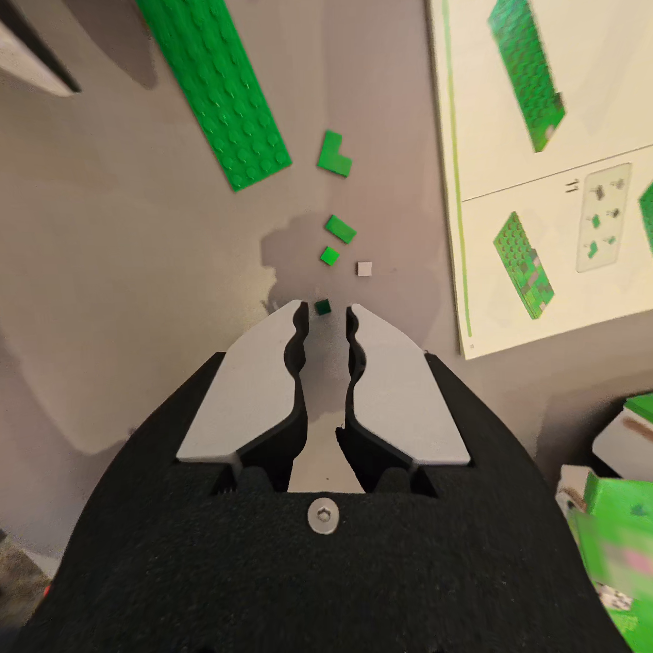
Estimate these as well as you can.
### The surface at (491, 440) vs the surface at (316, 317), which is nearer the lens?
The surface at (491, 440).

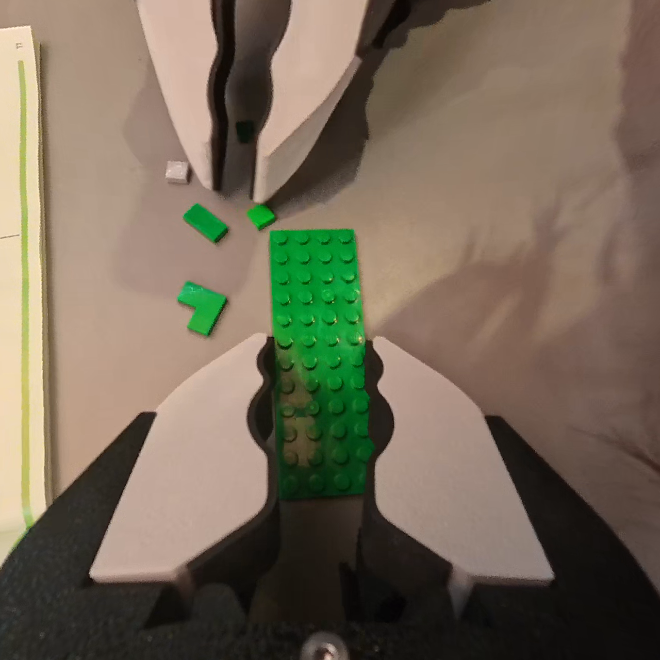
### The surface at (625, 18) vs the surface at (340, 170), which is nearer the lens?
The surface at (340, 170).

